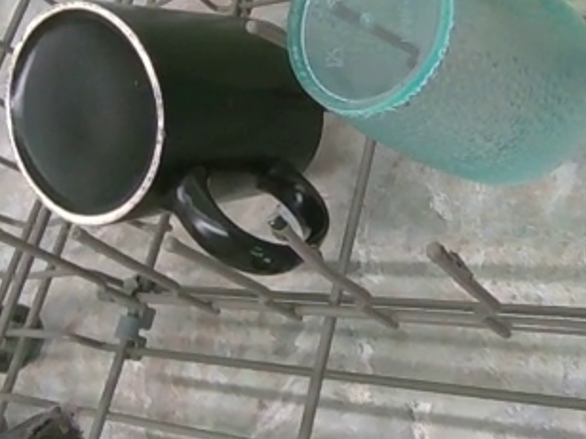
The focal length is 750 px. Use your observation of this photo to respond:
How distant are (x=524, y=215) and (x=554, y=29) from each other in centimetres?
9.1

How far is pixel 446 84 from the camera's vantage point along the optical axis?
0.640ft

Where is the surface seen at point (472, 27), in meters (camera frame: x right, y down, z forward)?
(0.048, -0.052, 0.194)

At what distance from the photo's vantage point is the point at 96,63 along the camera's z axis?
273mm

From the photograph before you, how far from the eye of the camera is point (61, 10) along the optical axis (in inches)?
10.90

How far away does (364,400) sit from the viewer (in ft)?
1.001

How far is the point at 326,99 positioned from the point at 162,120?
0.073 metres

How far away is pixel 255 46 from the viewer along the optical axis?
0.312 m

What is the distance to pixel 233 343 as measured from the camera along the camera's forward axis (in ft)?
1.175

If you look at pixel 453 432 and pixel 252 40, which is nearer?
pixel 453 432

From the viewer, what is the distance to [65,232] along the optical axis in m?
0.450

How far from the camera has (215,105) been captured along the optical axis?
281 millimetres

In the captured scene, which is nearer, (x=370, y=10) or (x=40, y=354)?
(x=370, y=10)

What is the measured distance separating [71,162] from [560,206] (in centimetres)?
18.5

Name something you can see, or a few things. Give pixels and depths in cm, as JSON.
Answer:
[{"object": "teal tumbler", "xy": [457, 65], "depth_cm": 19.3}]

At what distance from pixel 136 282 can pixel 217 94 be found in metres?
0.116

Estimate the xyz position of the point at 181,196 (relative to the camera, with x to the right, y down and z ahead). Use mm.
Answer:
(-38, -8, 274)

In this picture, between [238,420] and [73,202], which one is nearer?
[73,202]
